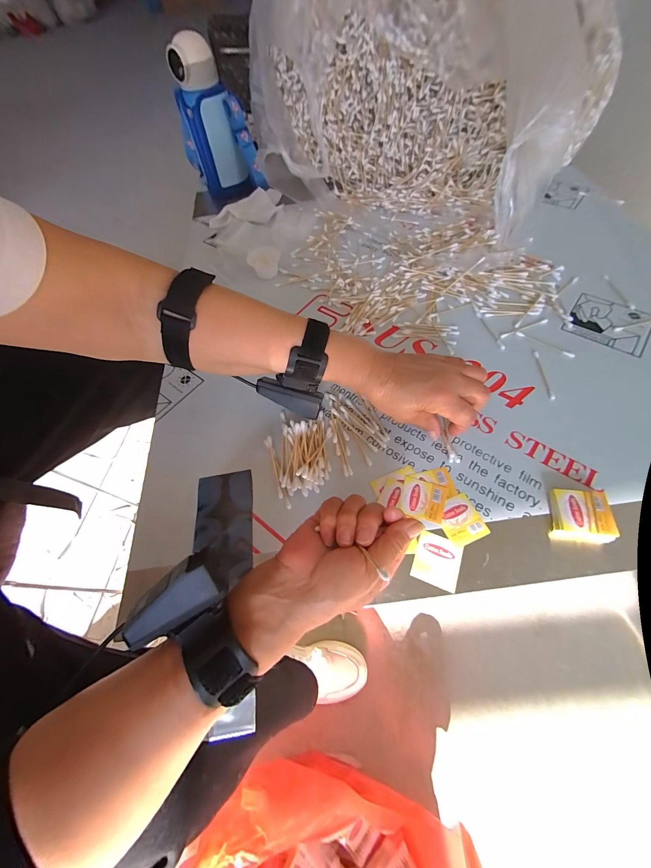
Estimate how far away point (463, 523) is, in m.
0.292
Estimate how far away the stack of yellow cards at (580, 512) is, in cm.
28.2
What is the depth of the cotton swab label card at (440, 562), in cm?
27.9
